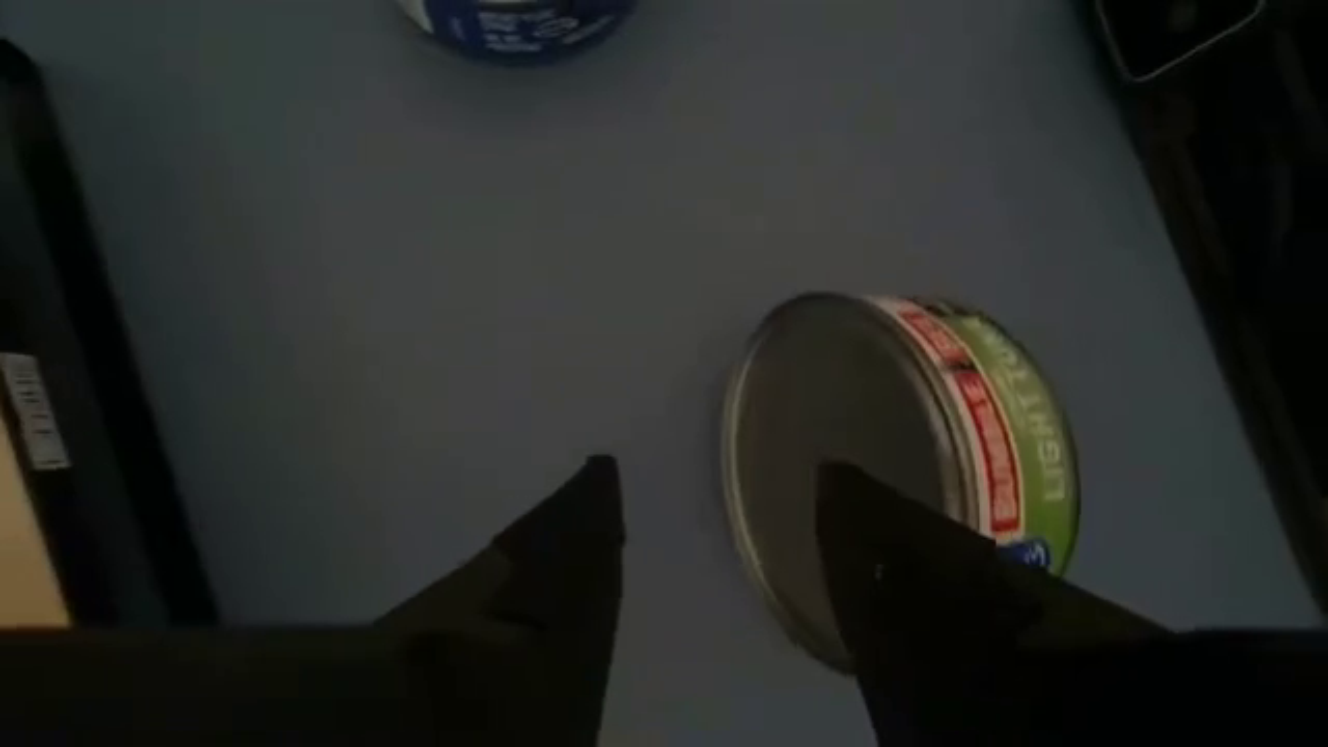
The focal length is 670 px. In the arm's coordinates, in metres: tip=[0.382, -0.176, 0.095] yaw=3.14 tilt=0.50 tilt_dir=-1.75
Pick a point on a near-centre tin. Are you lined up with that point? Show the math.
Near-centre tin: pixel (887, 384)
Where the gripper would land: (674, 488)
Gap right in the picture ~ 0.036 m
Gap up in the picture ~ 0.021 m
Picture right, in the arm's axes = (cos(yaw), sin(yaw)) = (cos(3.14), sin(3.14)) = (-1.000, 0.002)
Picture up, in the arm's axes = (-sin(yaw), cos(yaw)) = (-0.002, -1.000)
Move = gap right * picture right + gap up * picture up = 0.036 * (-1.000, 0.002) + 0.021 * (-0.002, -1.000) = (-0.036, -0.021) m
Target = tip + move = (0.382, -0.176) + (-0.036, -0.021) = (0.346, -0.197) m
Distance to move = sqrt((-0.036)**2 + (-0.021)**2) = 0.042 m
Lined up (within 0.02 m)? 0.042 >= 0.02, so no
